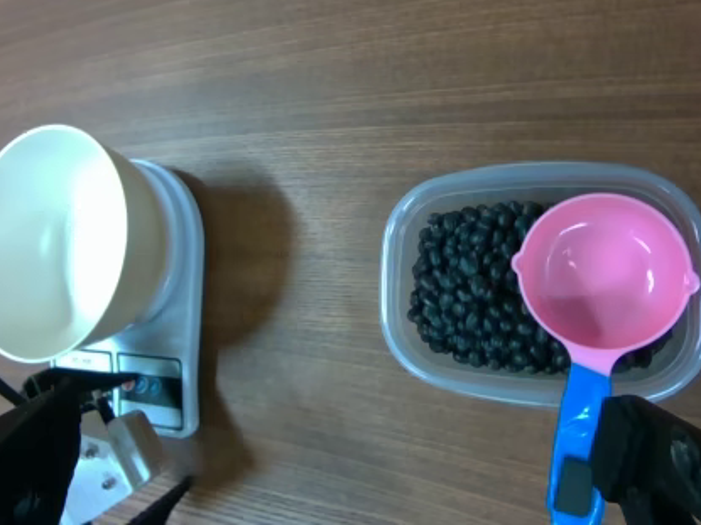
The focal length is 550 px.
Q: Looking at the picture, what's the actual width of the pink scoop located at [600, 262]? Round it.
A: 7 centimeters.
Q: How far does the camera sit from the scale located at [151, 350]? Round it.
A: 43 centimeters.
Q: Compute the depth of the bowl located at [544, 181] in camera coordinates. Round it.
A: 29 centimeters.
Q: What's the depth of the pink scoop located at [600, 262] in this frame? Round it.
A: 28 centimeters.
